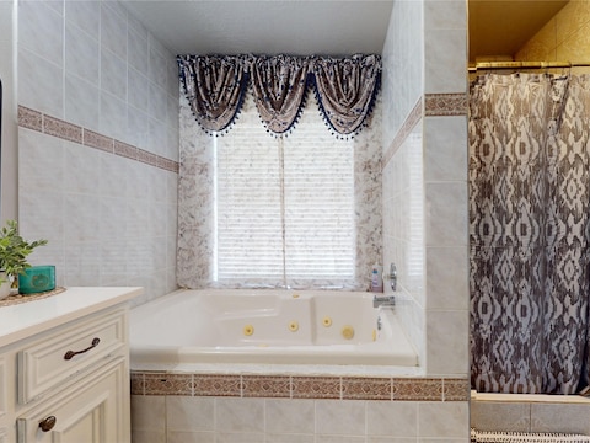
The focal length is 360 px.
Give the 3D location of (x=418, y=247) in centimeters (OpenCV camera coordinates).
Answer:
(51, 11, 140)

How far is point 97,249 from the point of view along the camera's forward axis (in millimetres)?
1912

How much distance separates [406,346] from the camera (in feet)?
4.83

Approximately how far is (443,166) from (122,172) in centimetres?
172

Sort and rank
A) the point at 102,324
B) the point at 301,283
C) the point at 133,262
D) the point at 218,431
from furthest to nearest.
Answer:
the point at 301,283, the point at 133,262, the point at 218,431, the point at 102,324

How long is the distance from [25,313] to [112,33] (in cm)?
164

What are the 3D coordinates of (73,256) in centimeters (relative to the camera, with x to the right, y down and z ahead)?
(-100, 16, 175)

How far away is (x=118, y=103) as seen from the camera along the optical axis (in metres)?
2.09

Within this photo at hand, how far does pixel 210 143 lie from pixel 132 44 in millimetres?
757

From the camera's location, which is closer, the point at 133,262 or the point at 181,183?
the point at 133,262

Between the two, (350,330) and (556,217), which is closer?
(556,217)

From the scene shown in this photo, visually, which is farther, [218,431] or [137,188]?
[137,188]

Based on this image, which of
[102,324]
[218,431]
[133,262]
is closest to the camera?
[102,324]

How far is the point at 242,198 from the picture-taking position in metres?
2.69

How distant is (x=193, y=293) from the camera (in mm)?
2599

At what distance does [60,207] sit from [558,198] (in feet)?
7.40

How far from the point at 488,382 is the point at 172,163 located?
7.79 ft

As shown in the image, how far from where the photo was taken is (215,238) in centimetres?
271

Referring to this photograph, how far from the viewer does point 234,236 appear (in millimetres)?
2700

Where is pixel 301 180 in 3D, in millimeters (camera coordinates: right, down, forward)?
(60, -303, 2625)

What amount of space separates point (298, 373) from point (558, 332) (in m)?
1.23

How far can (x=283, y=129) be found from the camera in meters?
2.59

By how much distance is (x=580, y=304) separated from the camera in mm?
1514
